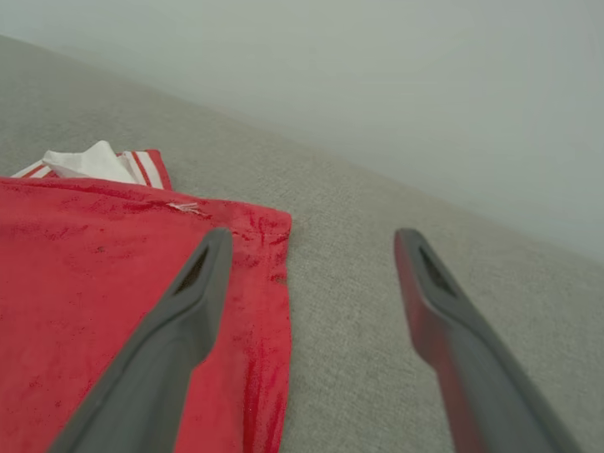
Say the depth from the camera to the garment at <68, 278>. Roughly 21.5 centimeters
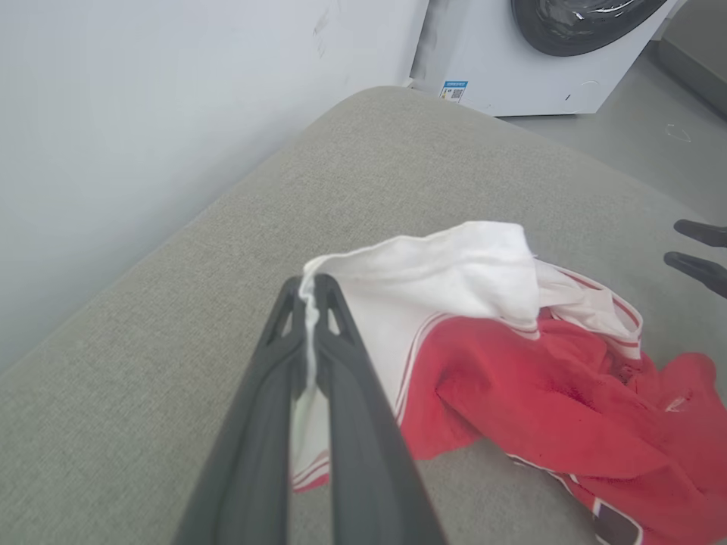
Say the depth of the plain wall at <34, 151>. Roughly 29.0 centimeters
